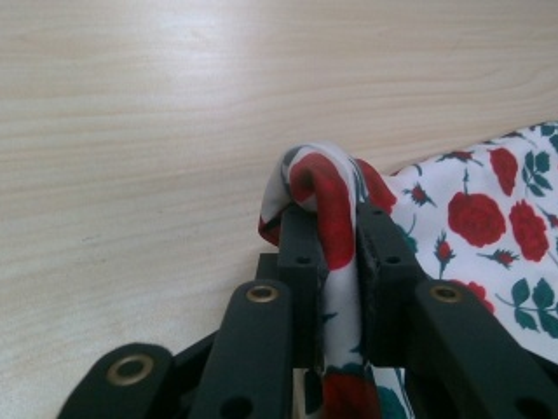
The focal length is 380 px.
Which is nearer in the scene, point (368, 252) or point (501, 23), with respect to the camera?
point (368, 252)

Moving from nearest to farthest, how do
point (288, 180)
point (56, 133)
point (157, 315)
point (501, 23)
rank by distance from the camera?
point (288, 180)
point (157, 315)
point (56, 133)
point (501, 23)

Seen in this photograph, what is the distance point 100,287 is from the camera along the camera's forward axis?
0.476 ft

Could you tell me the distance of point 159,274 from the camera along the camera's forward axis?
6.03 inches

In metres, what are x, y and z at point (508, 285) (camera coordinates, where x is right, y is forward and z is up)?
(0.116, 0.184, -0.038)

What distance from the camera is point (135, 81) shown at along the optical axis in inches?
8.00

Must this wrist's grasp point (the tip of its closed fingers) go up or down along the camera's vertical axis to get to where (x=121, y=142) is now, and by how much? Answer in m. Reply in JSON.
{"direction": "up", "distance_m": 0.039}

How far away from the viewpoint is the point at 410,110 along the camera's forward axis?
253mm

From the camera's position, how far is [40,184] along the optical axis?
160mm

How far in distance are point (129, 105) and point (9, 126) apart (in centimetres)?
5.1

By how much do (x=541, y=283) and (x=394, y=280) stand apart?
0.542 ft

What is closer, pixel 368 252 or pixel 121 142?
pixel 368 252

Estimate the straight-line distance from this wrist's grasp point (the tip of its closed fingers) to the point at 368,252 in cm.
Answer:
3.2

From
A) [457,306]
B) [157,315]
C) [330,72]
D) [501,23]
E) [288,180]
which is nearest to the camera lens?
[457,306]

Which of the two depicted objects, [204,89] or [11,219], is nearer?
[11,219]

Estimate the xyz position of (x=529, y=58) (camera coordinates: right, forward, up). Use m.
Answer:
(0.239, 0.348, 0.144)

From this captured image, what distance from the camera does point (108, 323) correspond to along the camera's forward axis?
13.9 centimetres

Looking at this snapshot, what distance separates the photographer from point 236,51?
0.24 meters

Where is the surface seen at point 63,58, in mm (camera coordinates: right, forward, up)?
(-110, 199, 78)

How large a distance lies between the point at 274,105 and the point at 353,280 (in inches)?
6.25

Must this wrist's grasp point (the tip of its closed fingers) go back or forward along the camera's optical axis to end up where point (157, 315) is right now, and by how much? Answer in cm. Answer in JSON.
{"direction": "forward", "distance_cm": 3.2}

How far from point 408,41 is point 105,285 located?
0.933ft

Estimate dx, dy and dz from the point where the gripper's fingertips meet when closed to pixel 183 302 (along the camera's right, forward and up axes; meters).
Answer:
(-0.052, 0.037, -0.029)

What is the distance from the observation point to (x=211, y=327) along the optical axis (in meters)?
0.15

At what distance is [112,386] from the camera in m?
0.06

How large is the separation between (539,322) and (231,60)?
221 millimetres

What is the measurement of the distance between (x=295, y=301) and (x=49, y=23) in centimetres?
21.9
